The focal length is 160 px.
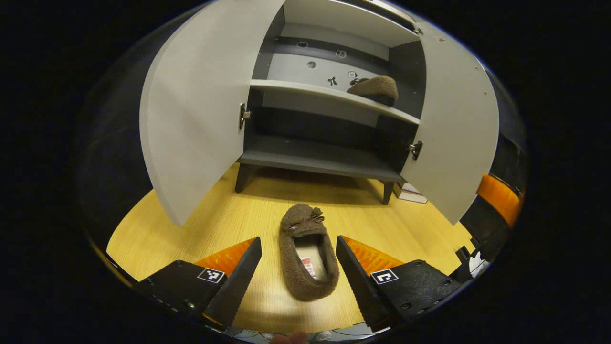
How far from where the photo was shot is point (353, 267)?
9.2 cm

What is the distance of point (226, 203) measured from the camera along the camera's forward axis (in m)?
0.36

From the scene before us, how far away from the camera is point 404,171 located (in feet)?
1.30

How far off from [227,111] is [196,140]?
9.5cm

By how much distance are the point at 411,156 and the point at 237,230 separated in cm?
50.7

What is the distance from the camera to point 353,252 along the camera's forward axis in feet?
0.36

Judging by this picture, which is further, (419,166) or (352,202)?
(352,202)

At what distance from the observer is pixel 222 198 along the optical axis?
369 mm

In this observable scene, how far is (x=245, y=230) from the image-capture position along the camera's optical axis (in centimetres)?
29.5

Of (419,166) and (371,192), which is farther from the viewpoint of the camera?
(371,192)

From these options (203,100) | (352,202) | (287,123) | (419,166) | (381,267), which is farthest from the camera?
(287,123)

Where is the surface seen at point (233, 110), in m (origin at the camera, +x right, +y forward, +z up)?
(-0.128, 0.233, 0.129)

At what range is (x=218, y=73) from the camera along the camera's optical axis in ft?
0.45

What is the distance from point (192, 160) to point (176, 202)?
62 mm

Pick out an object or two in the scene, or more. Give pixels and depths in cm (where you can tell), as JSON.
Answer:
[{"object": "wooden floor", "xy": [200, 224], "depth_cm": 27.0}, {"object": "brown fuzzy slipper", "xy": [308, 252]}]

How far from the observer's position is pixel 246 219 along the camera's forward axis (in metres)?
0.33

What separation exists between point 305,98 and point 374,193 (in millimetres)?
483

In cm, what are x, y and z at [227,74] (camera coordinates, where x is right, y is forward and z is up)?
(-11.5, 16.0, 16.8)
